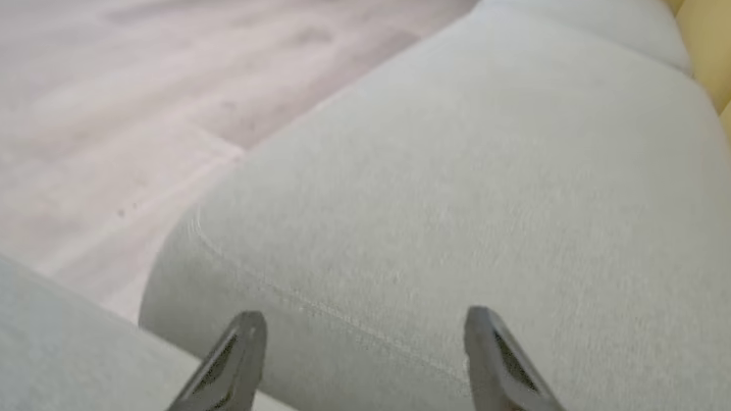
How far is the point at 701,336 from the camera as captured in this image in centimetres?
38.8

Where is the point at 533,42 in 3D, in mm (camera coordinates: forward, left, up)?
(927, -291, 278)

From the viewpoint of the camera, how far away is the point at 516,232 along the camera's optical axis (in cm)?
42.4

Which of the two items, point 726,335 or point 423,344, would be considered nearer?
point 423,344

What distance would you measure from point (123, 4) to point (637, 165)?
5.150 feet

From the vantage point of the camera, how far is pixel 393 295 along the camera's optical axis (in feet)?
1.171

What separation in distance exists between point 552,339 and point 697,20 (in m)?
1.649

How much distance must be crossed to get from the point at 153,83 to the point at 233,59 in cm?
28.5

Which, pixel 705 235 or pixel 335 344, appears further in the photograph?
pixel 705 235

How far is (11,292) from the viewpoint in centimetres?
25.5

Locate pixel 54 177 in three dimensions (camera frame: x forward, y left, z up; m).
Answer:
(0.911, 0.561, 0.049)

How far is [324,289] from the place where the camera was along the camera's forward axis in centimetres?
35.8

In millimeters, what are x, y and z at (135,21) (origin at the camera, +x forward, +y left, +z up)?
(1541, 671, 529)

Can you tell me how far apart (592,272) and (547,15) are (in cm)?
96.0

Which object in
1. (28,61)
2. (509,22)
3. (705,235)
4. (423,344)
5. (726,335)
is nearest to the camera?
(423,344)

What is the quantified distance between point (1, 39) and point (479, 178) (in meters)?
1.334

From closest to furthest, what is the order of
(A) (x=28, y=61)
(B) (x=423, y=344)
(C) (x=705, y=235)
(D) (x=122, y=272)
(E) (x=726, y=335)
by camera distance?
(B) (x=423, y=344)
(E) (x=726, y=335)
(C) (x=705, y=235)
(D) (x=122, y=272)
(A) (x=28, y=61)

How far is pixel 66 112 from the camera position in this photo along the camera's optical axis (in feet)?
3.548

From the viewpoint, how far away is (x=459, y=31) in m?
0.934

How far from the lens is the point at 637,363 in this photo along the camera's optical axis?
0.345 metres

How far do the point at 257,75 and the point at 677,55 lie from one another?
1.059 m

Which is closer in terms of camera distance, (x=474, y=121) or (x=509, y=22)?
(x=474, y=121)

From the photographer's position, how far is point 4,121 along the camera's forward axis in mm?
1013
